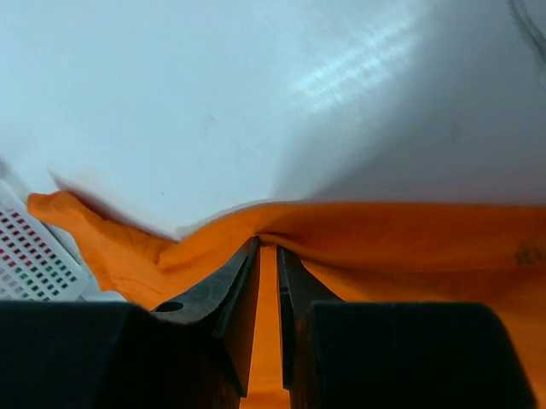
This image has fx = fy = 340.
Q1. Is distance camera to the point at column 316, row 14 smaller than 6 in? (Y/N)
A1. Y

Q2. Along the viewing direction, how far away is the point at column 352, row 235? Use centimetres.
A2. 11.5 cm

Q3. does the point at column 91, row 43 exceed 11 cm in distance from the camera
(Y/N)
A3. Y

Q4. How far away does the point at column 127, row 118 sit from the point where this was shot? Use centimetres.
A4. 16.2 cm

